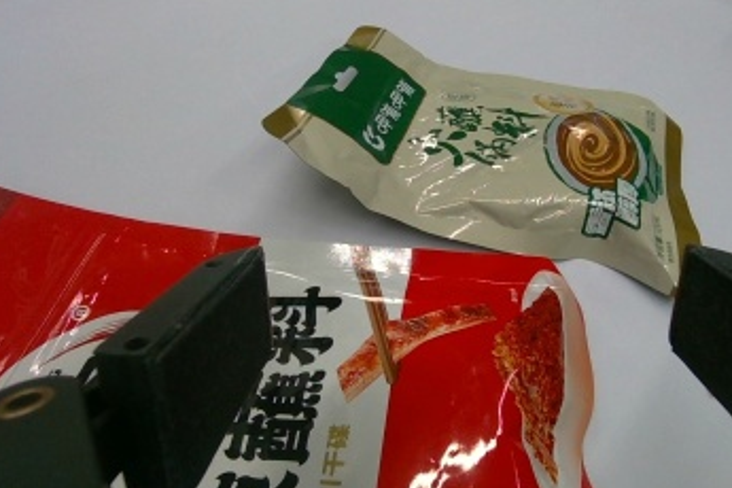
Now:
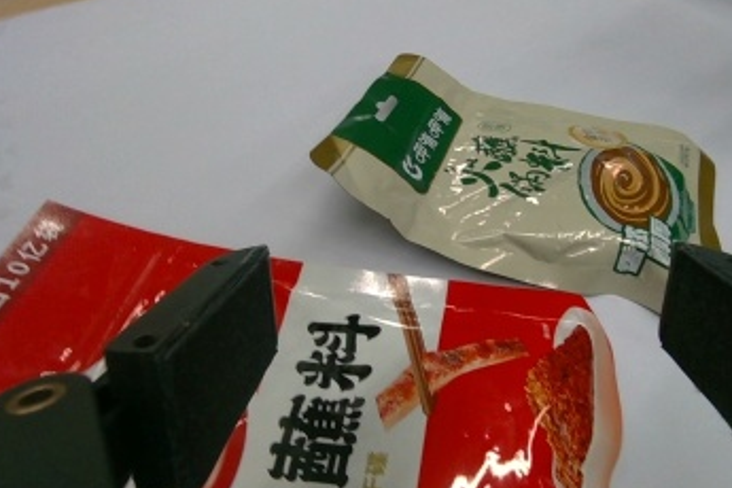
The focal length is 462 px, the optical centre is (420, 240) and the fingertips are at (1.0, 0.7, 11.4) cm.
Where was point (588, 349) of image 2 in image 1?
[557, 311]
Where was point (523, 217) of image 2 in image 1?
[489, 184]
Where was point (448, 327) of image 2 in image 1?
[412, 296]
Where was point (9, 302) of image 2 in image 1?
out of view
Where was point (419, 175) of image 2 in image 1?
[381, 146]
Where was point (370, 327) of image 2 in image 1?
[330, 299]
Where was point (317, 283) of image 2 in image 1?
[275, 258]
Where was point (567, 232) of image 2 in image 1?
[534, 197]
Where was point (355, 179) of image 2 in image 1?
[312, 147]
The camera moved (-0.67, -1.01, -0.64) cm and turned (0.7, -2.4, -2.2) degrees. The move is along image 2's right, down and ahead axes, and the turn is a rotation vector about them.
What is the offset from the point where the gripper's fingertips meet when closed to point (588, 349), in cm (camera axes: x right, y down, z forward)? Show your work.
In image 1: (557, 311)
Lens distortion: small
Without the rotation = (557, 311) rotated by (-0.7, 2.4, 2.2) degrees = (576, 323)
Disparity in y = 323 − 349 = -26 px
Pixels from centre = 323 − 240 = 83 px
Depth = (focal length × move down − pixels from centre × move ahead) / disparity = (462 × (-1.01) − 83 × (-0.64)) / (-26) = (-466.62 − (-53.12)) / (-26) = -413.5 / (-26) = 15.9 cm
Right of the camera = (x − centre x) × depth / focal length = (588 − 420) × 15.9 / 462 = 5.8 cm
Down from the camera = (y − centre y) × depth / focal length = (349 − 240) × 15.9 / 462 = 3.8 cm
Offset = (right, down, depth) − fingertips = (5.8, 3.8, 15.9) − (1.0, 0.7, 11.4) = (4.8, 3.1, 4.5) cm
Between the fingers? no
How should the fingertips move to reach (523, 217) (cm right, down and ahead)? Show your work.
In image 1: (489, 184)
Lens distortion: small
Without the rotation = (489, 184) rotated by (-0.7, 2.4, 2.2) degrees = (511, 192)
Disparity in y = 192 − 217 = -25 px
Pixels from centre = 192 − 240 = -48 px
Depth = (focal length × move down − pixels from centre × move ahead) / disparity = (462 × (-1.01) − (-48) × (-0.64)) / (-25) = (-466.62 − 30.72) / (-25) = -497.34 / (-25) = 19.9 cm
Right of the camera = (x − centre x) × depth / focal length = (523 − 420) × 19.9 / 462 = 4.4 cm
Down from the camera = (y − centre y) × depth / focal length = (217 − 240) × 19.9 / 462 = -1.0 cm
Offset = (right, down, depth) − fingertips = (4.4, -1.0, 19.9) − (1.0, 0.7, 11.4) = (3.4, -1.7, 8.5) cm
Between the fingers? no
